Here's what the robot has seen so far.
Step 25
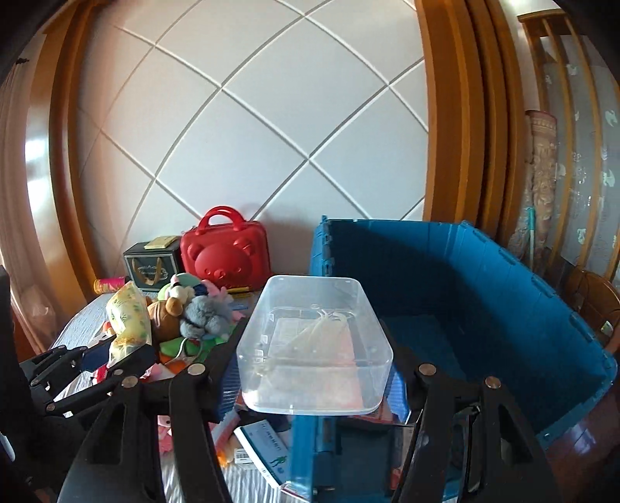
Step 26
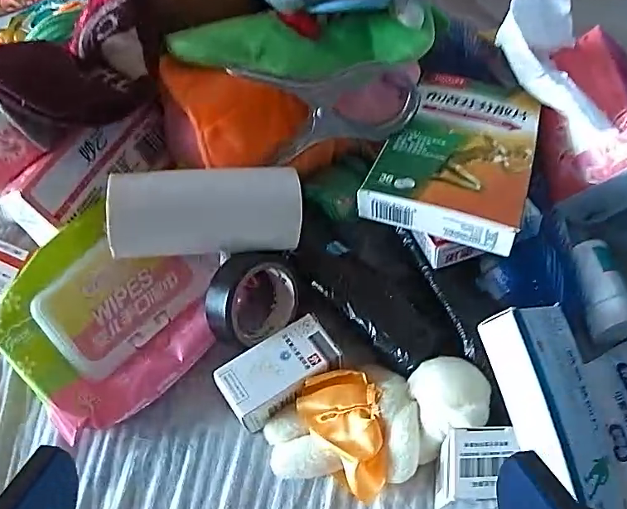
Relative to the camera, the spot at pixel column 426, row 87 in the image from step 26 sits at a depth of 32.7cm.
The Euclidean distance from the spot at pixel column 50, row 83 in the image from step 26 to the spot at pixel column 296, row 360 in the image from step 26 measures 21.2cm.
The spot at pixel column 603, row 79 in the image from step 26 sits 27.1cm from the camera.
